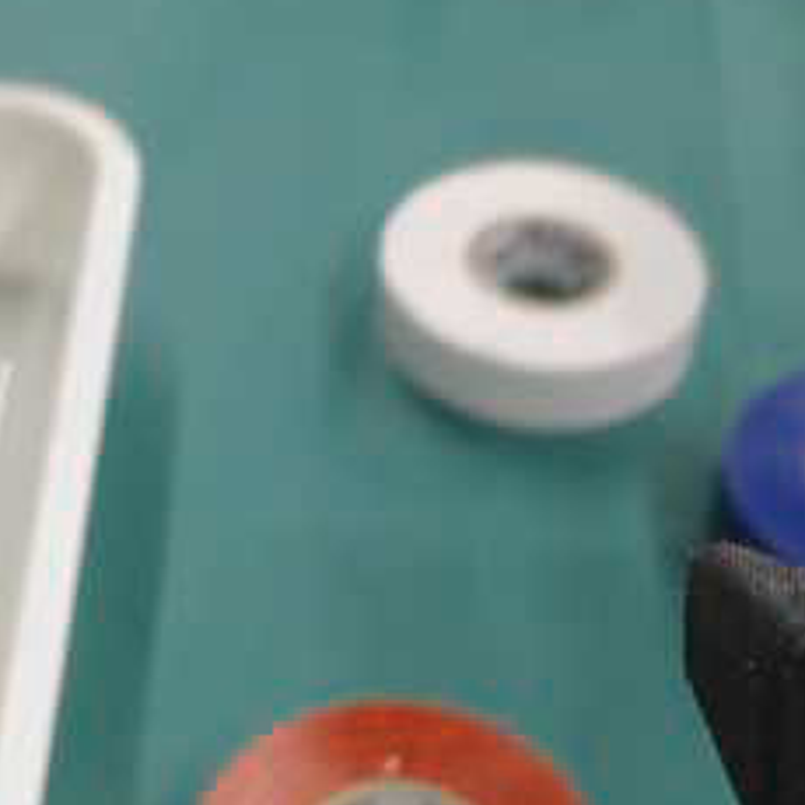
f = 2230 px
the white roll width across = 7.5 cm
